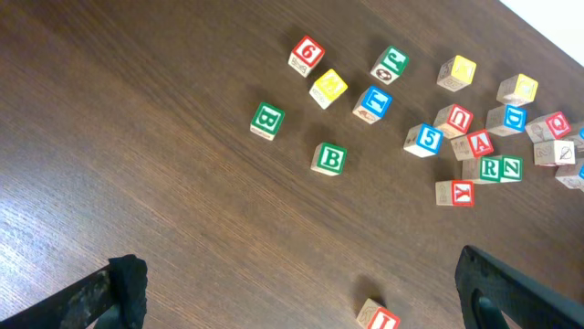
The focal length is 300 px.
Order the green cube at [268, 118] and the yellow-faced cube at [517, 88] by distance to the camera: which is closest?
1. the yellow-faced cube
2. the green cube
2.
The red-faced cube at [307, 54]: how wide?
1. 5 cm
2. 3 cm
2.
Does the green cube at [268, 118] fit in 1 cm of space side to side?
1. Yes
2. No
2.
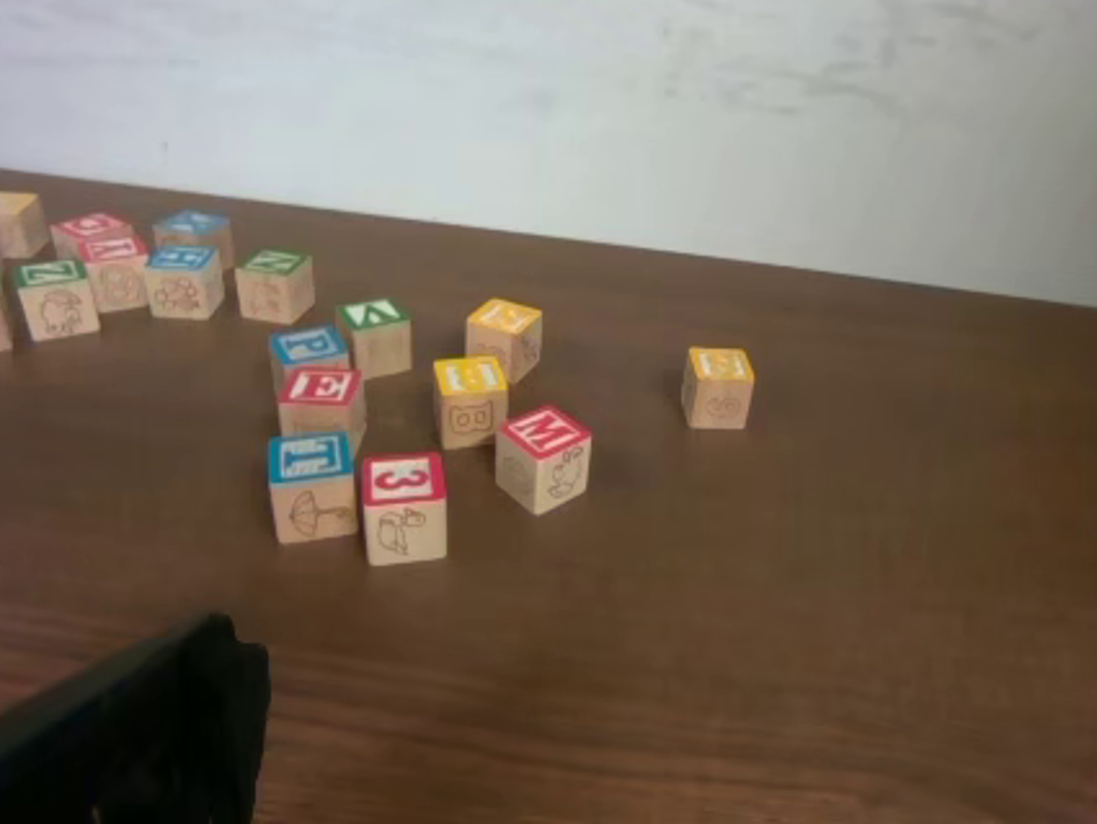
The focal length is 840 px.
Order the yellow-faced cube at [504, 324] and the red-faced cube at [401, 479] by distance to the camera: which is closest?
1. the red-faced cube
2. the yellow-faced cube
1.
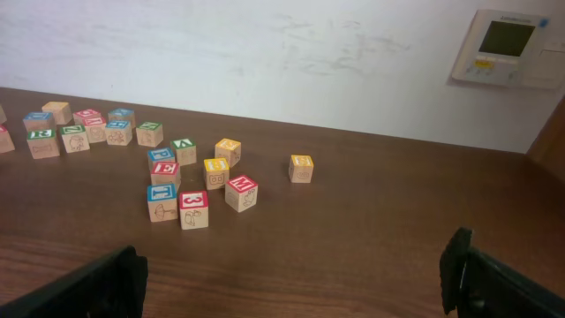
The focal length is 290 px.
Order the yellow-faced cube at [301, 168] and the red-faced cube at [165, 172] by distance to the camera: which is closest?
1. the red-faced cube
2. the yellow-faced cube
1.
